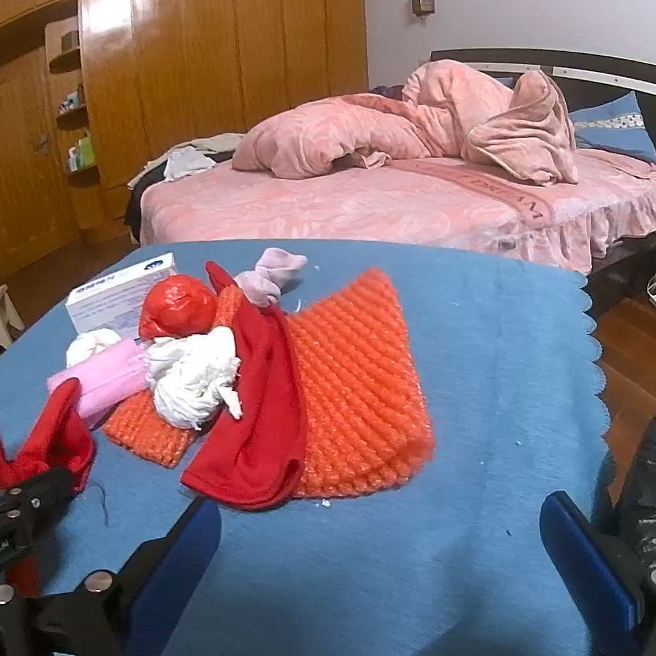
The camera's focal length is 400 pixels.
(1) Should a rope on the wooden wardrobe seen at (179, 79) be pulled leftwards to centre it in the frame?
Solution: no
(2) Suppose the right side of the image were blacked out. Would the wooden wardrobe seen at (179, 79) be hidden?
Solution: no
